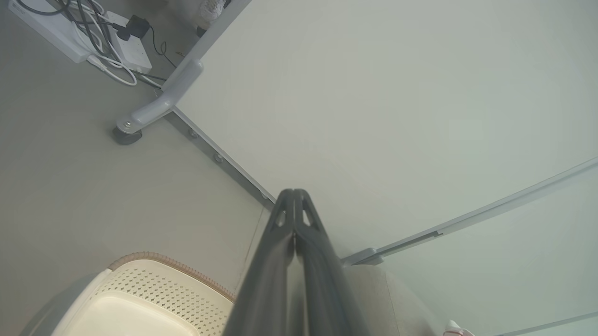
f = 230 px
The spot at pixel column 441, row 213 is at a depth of 79.4 centimetres.
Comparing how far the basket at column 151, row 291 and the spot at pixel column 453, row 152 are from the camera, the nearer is the basket at column 151, row 291.
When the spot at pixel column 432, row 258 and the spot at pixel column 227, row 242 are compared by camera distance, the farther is the spot at pixel column 432, row 258.
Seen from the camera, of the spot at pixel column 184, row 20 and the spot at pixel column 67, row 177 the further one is the spot at pixel column 184, row 20.
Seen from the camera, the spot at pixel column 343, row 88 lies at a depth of 56.6 centimetres.
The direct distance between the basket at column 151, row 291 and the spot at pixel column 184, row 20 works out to 123.8 centimetres.
